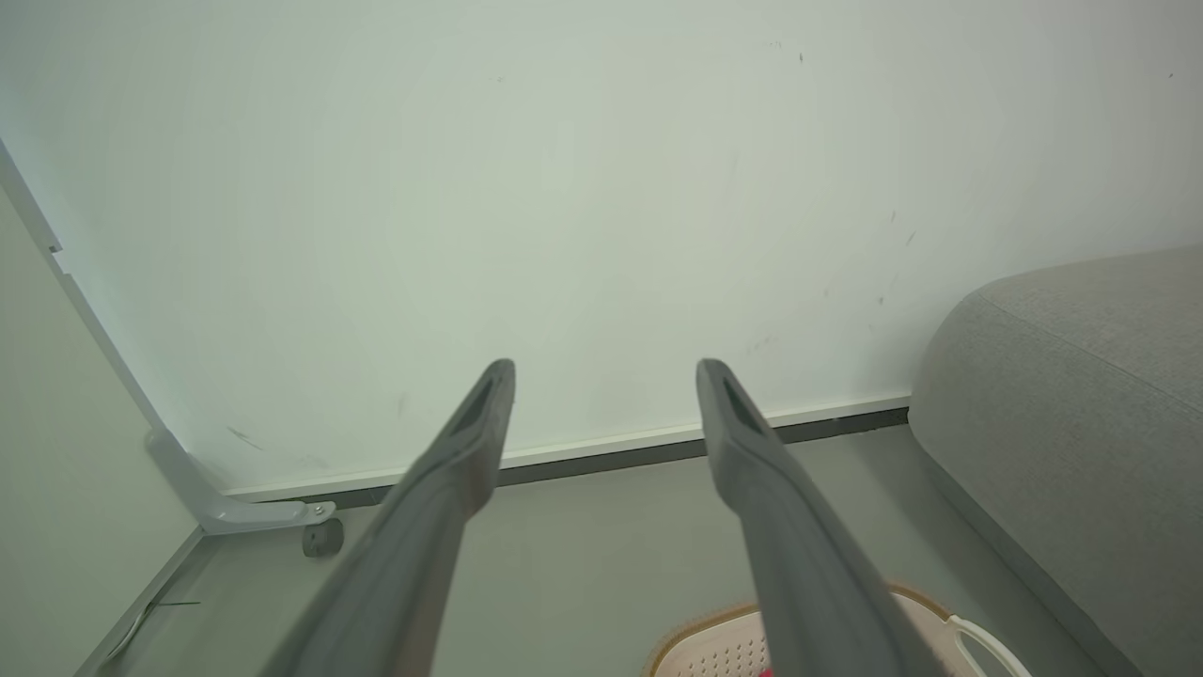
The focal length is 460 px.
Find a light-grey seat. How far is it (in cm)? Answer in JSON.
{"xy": [1058, 398], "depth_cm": 43.0}
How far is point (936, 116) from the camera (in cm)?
57.2
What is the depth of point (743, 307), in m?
0.67
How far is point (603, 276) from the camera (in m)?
0.63
